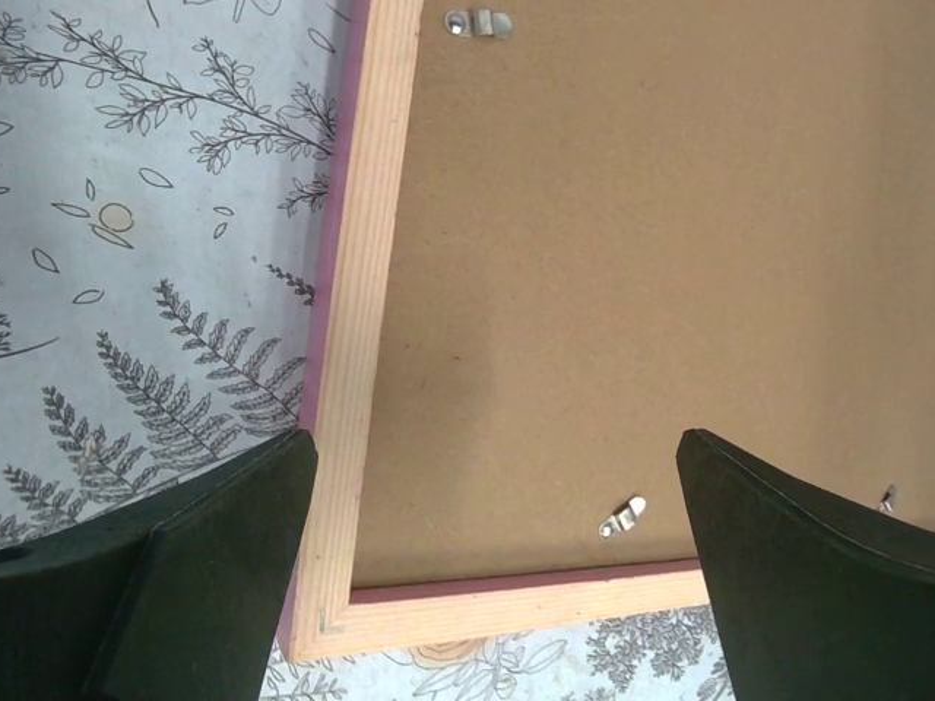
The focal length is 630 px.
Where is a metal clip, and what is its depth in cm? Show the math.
Pixel: (623, 519)
Edges: (602, 538), (645, 500)
Apparent size = sqrt((645 - 602)**2 + (538 - 500)**2) = 57 px
Real size ~ 2.3 cm
Distance from the camera = focal length * real size / apparent size = 630 * 2.3 / 57 = 25.4 cm
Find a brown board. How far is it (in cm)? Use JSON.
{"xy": [704, 197], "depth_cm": 25.6}
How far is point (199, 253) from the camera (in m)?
0.170
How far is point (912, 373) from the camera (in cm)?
34.9
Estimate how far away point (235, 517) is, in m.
0.103
